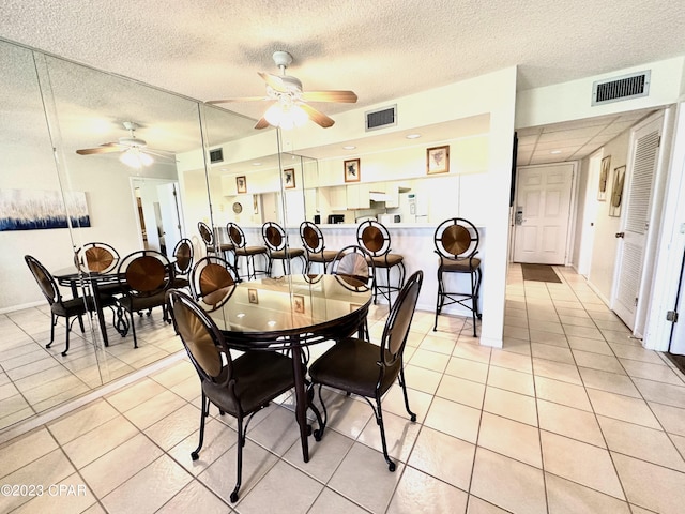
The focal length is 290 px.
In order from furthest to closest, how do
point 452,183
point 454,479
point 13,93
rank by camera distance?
point 452,183, point 13,93, point 454,479

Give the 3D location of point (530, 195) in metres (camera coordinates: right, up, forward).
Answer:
(3.84, 1.26, 5.84)

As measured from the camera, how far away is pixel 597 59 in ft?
7.02

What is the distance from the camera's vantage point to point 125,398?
2045mm

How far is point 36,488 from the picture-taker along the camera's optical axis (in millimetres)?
1386

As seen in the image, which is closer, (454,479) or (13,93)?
(454,479)

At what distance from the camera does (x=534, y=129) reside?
2809 mm

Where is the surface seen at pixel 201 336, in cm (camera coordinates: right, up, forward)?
(-60, -34, 122)

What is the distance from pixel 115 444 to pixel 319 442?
1165mm

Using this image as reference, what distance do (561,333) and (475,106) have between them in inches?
90.7

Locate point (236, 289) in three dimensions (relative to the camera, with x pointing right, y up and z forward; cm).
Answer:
(-77, -24, 207)

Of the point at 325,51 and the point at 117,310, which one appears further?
the point at 117,310

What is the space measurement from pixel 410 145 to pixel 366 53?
6.80 ft

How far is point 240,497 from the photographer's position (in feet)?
4.23

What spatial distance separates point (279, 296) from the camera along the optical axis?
1.87 meters

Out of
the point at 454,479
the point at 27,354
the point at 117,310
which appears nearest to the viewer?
the point at 454,479

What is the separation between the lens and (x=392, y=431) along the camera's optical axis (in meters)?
1.63

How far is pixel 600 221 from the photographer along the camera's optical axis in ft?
13.3

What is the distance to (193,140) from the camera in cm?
304

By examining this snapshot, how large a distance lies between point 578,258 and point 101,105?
7.10 metres

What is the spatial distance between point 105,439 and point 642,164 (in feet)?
15.7

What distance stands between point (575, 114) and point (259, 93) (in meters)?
2.85

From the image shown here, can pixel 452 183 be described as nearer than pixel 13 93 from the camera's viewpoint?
No
